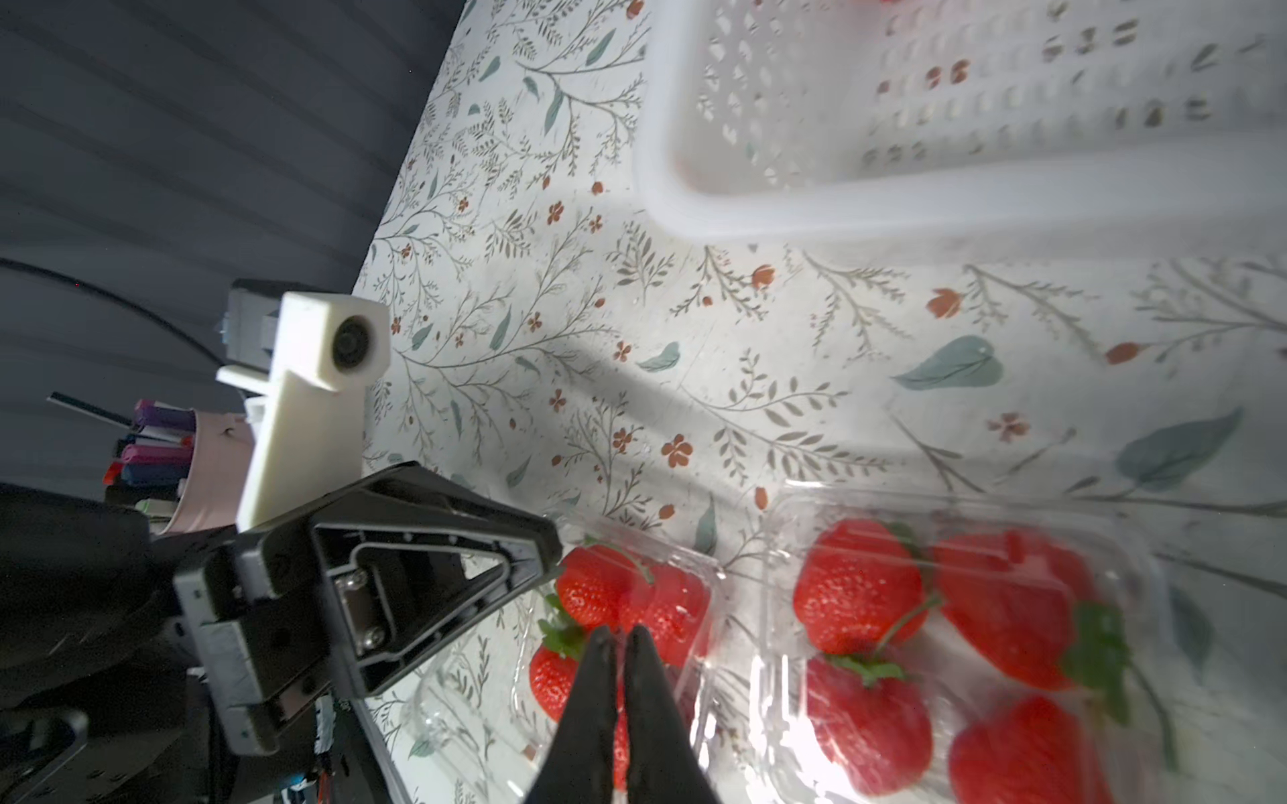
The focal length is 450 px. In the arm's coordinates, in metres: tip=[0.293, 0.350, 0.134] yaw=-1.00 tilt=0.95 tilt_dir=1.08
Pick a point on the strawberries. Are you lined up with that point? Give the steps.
Strawberries: pixel (858, 585)
Going straight down, the gripper lands at: (789, 607)
Error right in the picture ≈ 0.033 m
Error up in the picture ≈ 0.009 m
Picture right, in the arm's axes = (cos(yaw), sin(yaw)) = (cos(-1.00), sin(-1.00)) = (0.540, -0.841)
Picture up, in the arm's axes = (-sin(yaw), cos(yaw)) = (0.841, 0.540)
Move = error right × picture right + error up × picture up = 0.033 × (0.540, -0.841) + 0.009 × (0.841, 0.540) = (0.025, -0.023) m
New position = tip + move = (0.293, 0.350) + (0.025, -0.023) = (0.318, 0.327) m
Distance to move = √(0.025² + (-0.023)²) = 0.034 m
Lined up (within 0.02 m)? 0.034 ≥ 0.02, so no
